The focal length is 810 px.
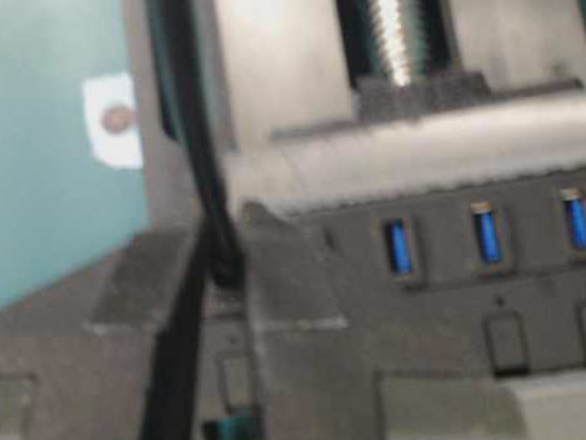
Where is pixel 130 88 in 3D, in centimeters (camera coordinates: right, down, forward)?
(-5.2, -4.2, 25.8)

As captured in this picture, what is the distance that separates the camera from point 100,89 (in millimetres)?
259

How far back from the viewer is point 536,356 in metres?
0.19

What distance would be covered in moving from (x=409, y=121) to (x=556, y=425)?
77 millimetres

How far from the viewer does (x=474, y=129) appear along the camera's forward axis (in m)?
0.20

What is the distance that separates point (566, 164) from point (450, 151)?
0.03 metres

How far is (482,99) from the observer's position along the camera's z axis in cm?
20.1

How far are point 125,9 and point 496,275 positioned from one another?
0.465 ft

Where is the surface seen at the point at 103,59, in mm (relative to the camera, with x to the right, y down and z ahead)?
(-62, -52, 260)

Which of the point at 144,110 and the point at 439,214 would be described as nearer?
the point at 439,214

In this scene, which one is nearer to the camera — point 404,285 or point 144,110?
point 404,285

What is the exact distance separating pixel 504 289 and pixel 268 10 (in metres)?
0.10

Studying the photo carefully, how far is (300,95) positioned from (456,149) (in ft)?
0.16

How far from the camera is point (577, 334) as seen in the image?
188 millimetres

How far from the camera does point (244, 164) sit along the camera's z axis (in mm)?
197

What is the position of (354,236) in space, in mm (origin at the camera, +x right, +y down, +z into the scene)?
(14, 4, 193)

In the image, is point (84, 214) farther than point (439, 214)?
Yes

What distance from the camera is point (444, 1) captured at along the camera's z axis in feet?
0.76

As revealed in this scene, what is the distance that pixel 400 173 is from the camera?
0.641 ft

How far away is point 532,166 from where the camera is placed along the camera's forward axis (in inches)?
7.63

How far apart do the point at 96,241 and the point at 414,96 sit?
0.11 m
